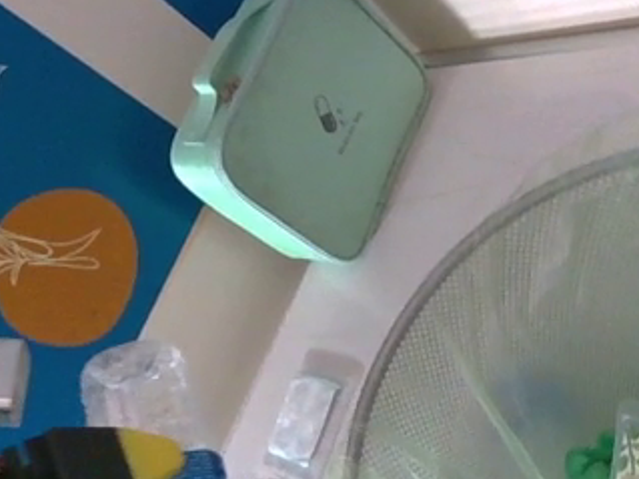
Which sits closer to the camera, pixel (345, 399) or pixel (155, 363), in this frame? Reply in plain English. For pixel (345, 399) versus pixel (155, 363), closer to the camera is pixel (155, 363).
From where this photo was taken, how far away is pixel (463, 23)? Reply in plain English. The depth at pixel (463, 23) is 90.5cm.
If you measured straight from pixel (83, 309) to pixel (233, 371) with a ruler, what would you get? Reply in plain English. Measured point to point, pixel (83, 309) and pixel (233, 371) are 20.8cm apart.
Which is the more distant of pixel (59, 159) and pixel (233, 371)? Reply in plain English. Checking pixel (59, 159) against pixel (233, 371), the farther from the camera turns out to be pixel (233, 371).
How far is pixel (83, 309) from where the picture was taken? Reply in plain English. The distance between the lens and pixel (83, 309) is 81.0cm.
